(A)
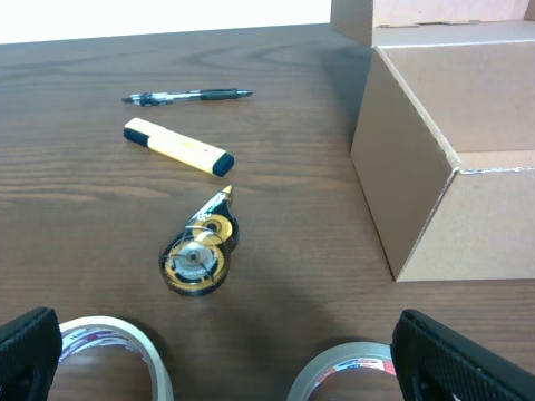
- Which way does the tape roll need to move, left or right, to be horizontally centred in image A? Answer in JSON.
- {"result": "left"}
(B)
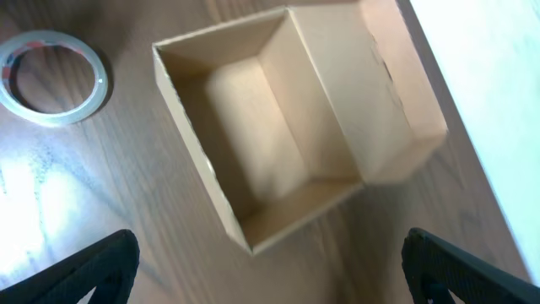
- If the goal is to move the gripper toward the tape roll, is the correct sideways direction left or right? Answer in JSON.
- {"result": "left"}
